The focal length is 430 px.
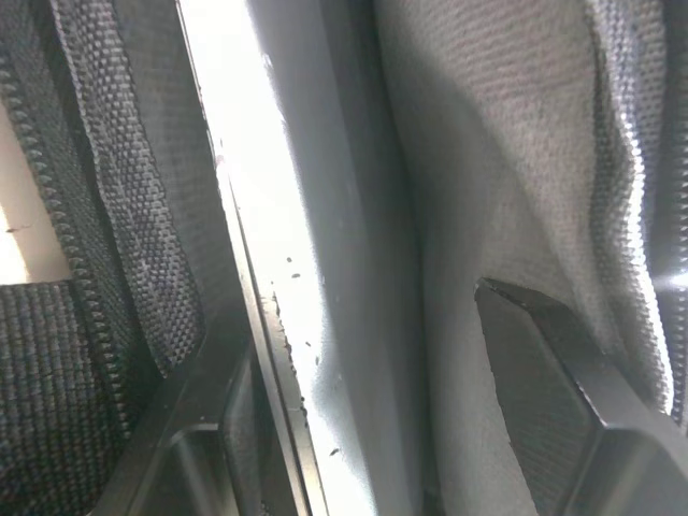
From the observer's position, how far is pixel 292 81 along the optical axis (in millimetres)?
85

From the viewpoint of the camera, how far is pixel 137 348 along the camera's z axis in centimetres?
7.8

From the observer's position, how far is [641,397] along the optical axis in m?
0.073

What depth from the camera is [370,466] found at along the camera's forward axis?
0.115 metres

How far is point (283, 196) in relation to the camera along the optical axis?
0.078 metres

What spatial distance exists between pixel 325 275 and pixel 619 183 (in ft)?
0.184

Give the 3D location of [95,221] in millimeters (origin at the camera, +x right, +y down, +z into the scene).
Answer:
(-42, -6, 71)

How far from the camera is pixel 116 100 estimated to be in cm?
6.9

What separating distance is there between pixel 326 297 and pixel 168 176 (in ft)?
0.130

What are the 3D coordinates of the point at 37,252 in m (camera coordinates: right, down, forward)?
(-0.049, -0.001, 0.067)

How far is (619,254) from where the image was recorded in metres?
0.069

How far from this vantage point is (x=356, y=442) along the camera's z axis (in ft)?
0.344

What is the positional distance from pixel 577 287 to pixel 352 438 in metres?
0.061

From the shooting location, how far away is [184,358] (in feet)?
0.252

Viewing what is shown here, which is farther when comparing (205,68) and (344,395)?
(344,395)

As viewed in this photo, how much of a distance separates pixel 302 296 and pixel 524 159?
48 mm

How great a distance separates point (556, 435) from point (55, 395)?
82 mm

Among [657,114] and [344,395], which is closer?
[657,114]

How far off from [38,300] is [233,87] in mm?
47

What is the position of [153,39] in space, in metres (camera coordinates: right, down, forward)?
(-0.032, -0.036, 0.070)
